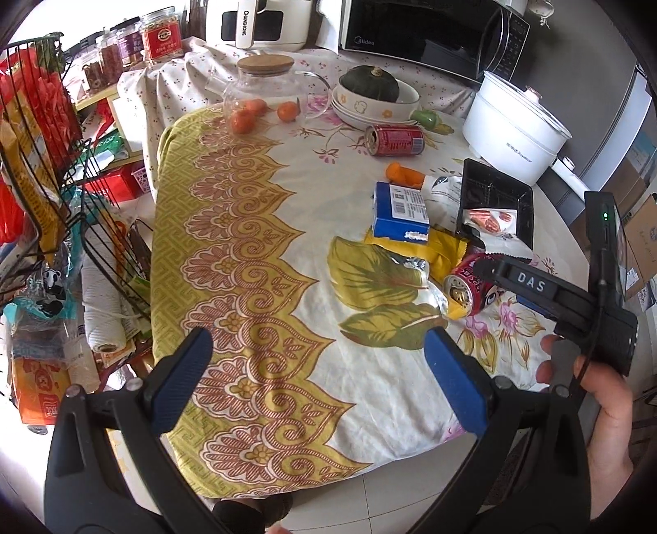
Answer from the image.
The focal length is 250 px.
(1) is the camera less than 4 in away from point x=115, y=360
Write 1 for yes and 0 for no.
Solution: 0
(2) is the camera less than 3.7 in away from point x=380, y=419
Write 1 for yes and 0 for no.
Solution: 0
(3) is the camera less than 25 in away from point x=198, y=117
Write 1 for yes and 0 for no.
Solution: 1
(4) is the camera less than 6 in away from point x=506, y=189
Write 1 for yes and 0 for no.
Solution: 0
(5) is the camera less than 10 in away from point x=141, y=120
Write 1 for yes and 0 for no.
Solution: 0
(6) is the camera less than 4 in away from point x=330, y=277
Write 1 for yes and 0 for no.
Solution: 0
